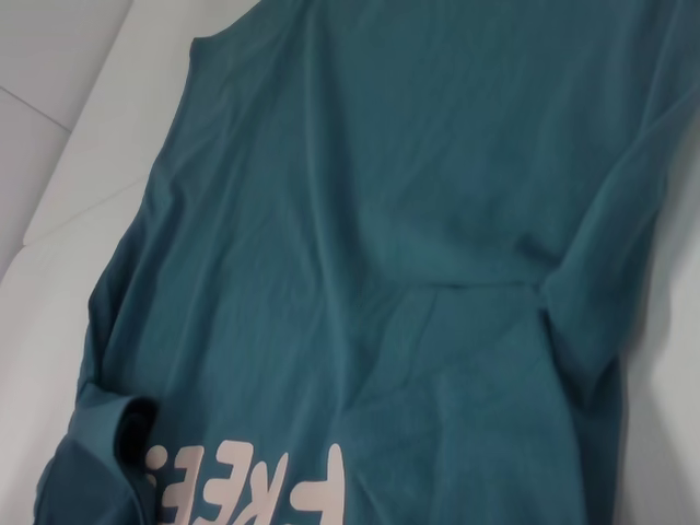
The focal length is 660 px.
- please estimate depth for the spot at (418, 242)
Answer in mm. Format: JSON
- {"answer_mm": 326}
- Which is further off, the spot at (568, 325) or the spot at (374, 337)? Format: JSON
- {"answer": "spot at (374, 337)"}
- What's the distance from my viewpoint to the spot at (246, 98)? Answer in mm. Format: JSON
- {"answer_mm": 567}
